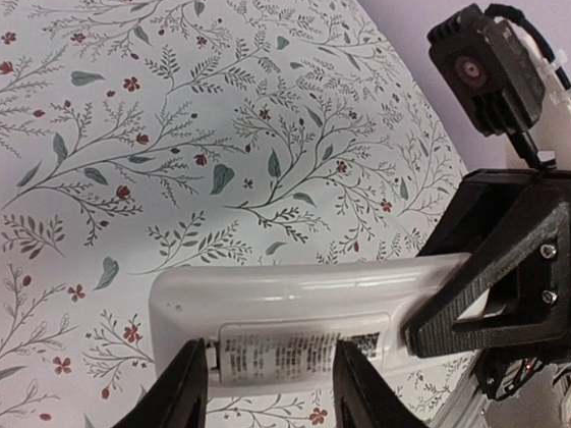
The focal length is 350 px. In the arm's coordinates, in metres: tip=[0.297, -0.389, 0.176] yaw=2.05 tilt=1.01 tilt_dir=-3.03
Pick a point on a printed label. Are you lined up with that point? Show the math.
Printed label: pixel (281, 352)
Where the gripper would land, going straight down: (264, 358)
Error right in the picture ≈ 0.005 m
Error up in the picture ≈ 0.002 m
Picture right, in the arm's axes = (cos(yaw), sin(yaw)) = (cos(2.05), sin(2.05)) = (-0.461, 0.887)
Picture up, in the arm's axes = (-sin(yaw), cos(yaw)) = (-0.887, -0.461)
Move = error right · picture right + error up · picture up = 0.005 · (-0.461, 0.887) + 0.002 · (-0.887, -0.461) = (-0.004, 0.004) m
New position = tip + move = (0.297, -0.389) + (-0.004, 0.004) = (0.293, -0.385) m
Length of the move = √((-0.004)² + 0.004²) = 0.006 m
Lined up (within 0.02 m)? 0.006 < 0.02, so yes
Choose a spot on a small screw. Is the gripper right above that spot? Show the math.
Small screw: pixel (549, 250)
Where the gripper would land, going straight down: (264, 358)
Error right in the picture ≈ 0.091 m
Error up in the picture ≈ 0.027 m
Picture right, in the arm's axes = (cos(yaw), sin(yaw)) = (cos(2.05), sin(2.05)) = (-0.461, 0.887)
Picture up, in the arm's axes = (-sin(yaw), cos(yaw)) = (-0.887, -0.461)
Move = error right · picture right + error up · picture up = 0.091 · (-0.461, 0.887) + 0.027 · (-0.887, -0.461) = (-0.066, 0.068) m
New position = tip + move = (0.297, -0.389) + (-0.066, 0.068) = (0.231, -0.321) m
Length of the move = √((-0.066)² + 0.068²) = 0.095 m
Lined up (within 0.02 m)? 0.095 ≥ 0.02, so no
